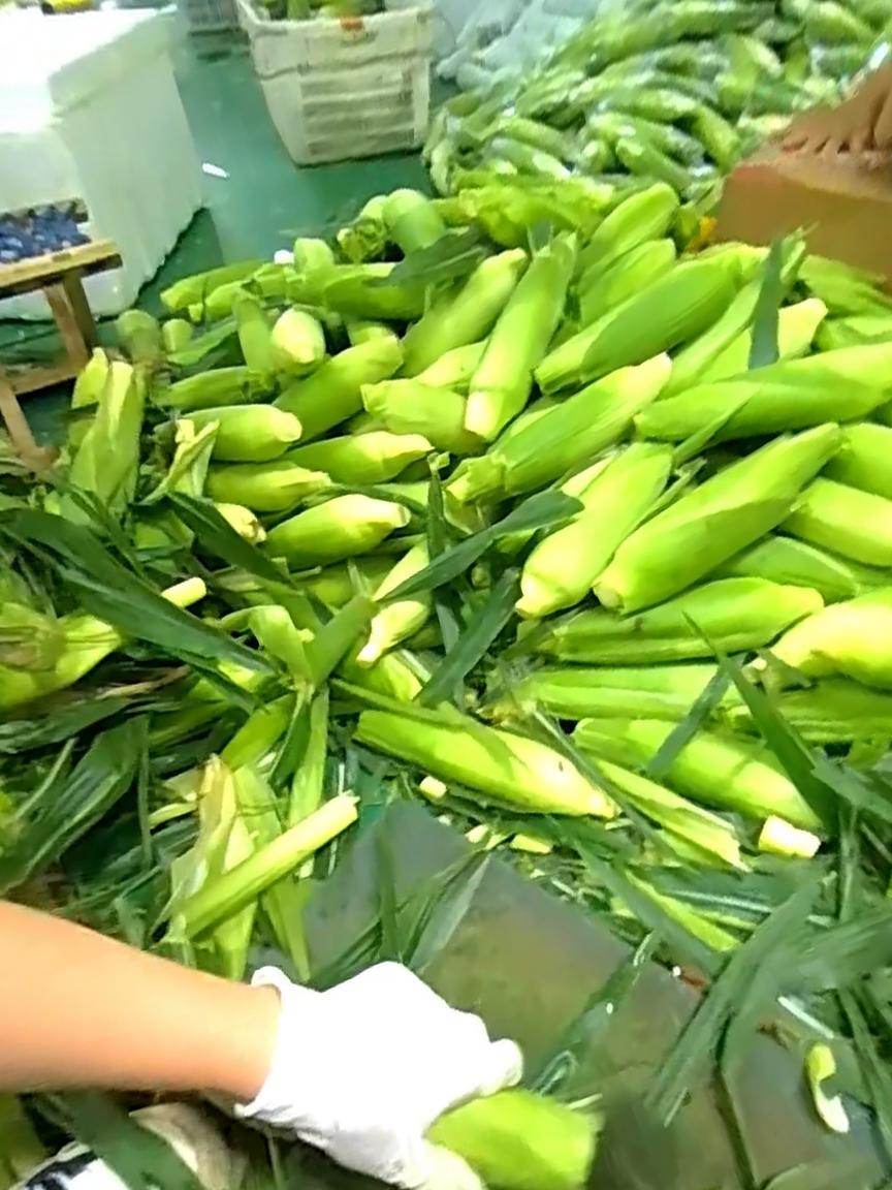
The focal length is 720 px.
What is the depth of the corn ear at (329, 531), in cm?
69.9
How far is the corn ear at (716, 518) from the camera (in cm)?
59.3
